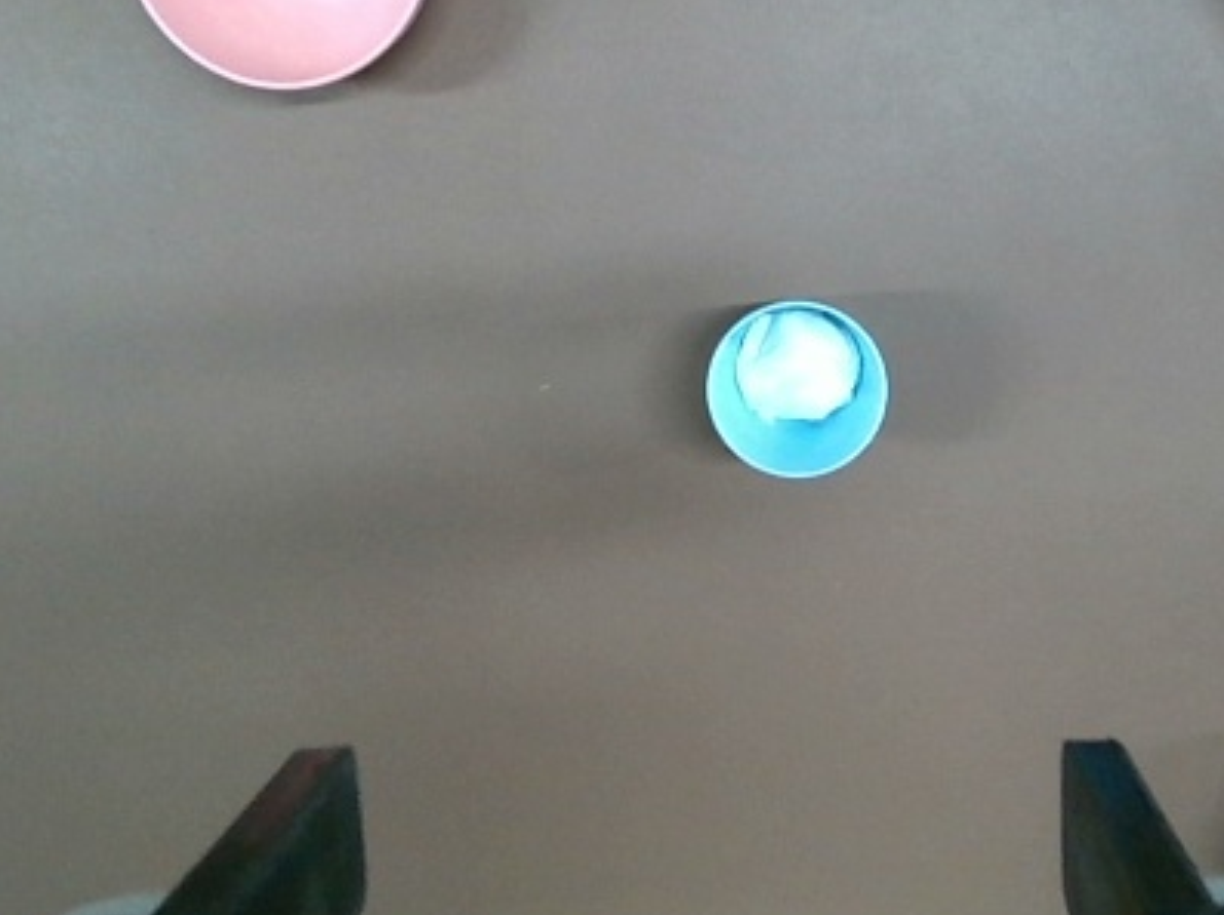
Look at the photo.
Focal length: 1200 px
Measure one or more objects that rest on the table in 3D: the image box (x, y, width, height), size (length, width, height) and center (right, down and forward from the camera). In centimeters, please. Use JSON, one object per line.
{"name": "blue cup", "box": [706, 299, 182, 182], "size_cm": [7.8, 7.7, 5.4], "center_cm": [8.6, -3.4, 55.2]}

